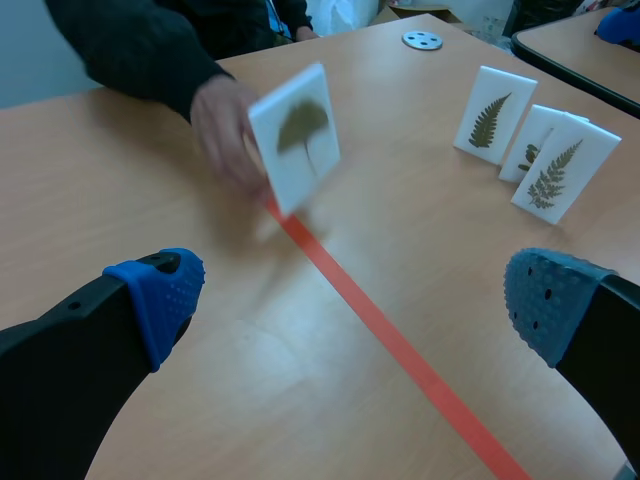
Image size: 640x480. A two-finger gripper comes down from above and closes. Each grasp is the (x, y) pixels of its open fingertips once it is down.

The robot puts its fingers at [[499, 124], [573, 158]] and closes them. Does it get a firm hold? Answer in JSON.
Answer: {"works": false, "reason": "finger_hits_object"}

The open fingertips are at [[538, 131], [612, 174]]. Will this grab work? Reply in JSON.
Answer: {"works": true}

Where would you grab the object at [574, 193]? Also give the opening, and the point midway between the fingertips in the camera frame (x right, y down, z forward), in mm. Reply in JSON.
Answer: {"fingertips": [[536, 136], [613, 168]], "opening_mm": 76, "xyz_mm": [249, -96, 389]}

